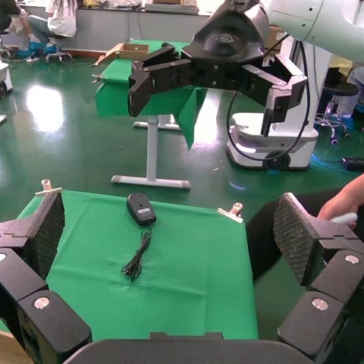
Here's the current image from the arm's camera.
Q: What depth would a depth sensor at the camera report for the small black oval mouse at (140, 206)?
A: Roughly 32.1 inches.
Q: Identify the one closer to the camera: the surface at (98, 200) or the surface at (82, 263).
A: The surface at (82, 263).
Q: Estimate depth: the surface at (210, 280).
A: Roughly 27.7 inches.
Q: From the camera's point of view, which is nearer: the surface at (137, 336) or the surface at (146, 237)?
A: The surface at (137, 336).
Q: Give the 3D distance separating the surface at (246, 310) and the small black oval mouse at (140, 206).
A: Roughly 13.3 inches.
